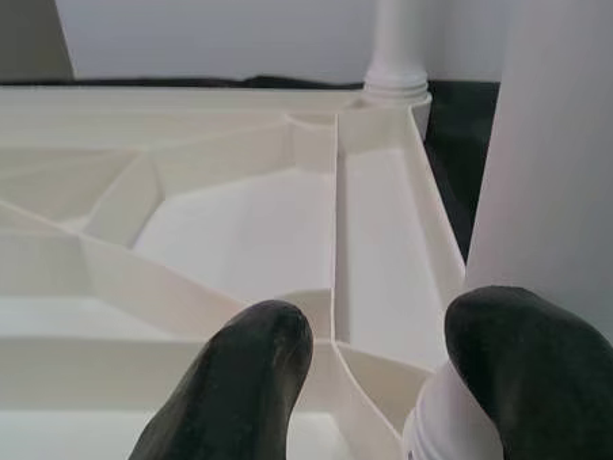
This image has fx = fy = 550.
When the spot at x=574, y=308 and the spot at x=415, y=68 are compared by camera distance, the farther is the spot at x=415, y=68.
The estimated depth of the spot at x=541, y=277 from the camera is 9 centimeters.
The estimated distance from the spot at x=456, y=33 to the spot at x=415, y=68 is 8 centimeters.
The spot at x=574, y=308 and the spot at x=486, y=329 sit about 2 centimeters from each other.
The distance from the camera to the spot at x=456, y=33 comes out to 50 centimeters.
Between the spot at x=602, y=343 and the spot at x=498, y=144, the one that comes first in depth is the spot at x=602, y=343.
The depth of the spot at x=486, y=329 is 8 centimeters.
